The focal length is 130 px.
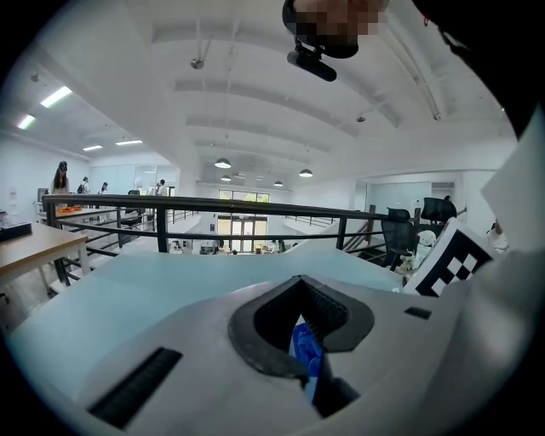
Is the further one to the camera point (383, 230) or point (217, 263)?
point (383, 230)

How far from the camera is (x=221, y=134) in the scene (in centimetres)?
421.4

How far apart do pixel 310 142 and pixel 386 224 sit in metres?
4.62

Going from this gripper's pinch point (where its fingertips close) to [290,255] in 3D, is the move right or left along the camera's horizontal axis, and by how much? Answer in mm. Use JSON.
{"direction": "right", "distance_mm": 110}

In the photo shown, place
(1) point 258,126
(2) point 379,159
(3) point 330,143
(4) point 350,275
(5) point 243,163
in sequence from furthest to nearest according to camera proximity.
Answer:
(5) point 243,163 > (3) point 330,143 > (1) point 258,126 > (2) point 379,159 > (4) point 350,275

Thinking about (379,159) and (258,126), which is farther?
(258,126)

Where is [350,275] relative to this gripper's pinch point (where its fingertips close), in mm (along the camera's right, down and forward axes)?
(330, 211, 337)

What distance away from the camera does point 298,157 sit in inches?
225.12

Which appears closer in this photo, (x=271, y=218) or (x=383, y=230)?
(x=383, y=230)

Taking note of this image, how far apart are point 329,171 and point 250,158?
3704mm

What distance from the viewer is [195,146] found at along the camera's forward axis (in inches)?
186.79

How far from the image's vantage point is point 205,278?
1.233 ft

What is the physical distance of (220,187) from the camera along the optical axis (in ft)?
20.78

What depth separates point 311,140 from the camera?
4545mm

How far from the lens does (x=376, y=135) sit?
10.416 ft

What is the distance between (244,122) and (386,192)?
19.430 ft

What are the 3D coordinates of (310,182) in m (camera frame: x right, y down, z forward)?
(2.044, -1.487, 6.104)

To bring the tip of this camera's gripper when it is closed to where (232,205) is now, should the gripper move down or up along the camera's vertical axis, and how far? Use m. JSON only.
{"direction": "up", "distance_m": 0.096}

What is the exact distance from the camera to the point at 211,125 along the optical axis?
12.197 ft

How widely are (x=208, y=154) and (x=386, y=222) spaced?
21.961ft

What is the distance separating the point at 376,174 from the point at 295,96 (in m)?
3.39

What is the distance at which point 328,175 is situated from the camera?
5.21 meters

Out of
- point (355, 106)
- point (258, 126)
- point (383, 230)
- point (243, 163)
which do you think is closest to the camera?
point (383, 230)

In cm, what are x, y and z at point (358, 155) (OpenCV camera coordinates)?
(329.9, -210.4, 390.0)

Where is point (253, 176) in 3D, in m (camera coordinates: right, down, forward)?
(-0.831, -1.842, 6.397)

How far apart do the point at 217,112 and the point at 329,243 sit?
4.75m

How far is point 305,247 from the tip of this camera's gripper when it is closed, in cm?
261.7
